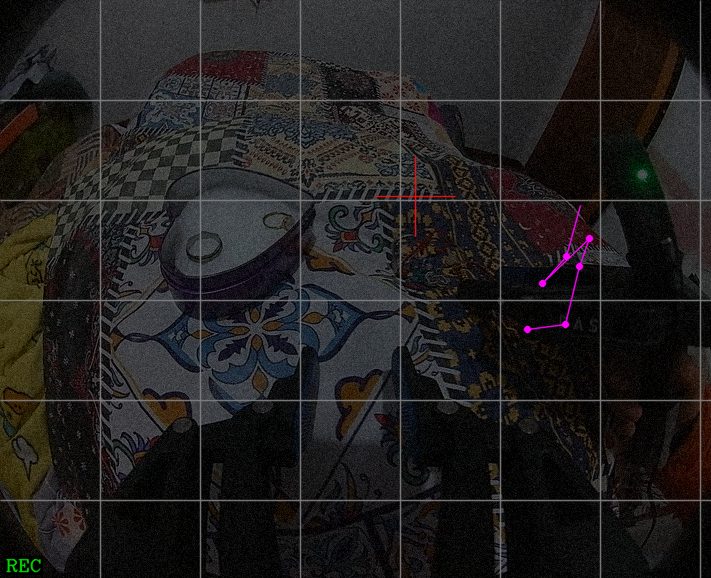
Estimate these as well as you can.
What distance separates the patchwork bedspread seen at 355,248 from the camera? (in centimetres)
19.3 centimeters.

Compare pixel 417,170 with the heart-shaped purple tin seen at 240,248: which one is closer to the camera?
The heart-shaped purple tin seen at 240,248.

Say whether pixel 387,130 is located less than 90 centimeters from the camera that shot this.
Yes.

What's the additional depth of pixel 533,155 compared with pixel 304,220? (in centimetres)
147.8 centimeters.

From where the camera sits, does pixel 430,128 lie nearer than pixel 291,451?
No.

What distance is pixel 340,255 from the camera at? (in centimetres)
18.4 centimeters.

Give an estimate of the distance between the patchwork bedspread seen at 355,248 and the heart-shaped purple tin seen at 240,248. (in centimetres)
8.3 centimeters.

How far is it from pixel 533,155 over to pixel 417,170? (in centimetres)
214.4 centimeters.

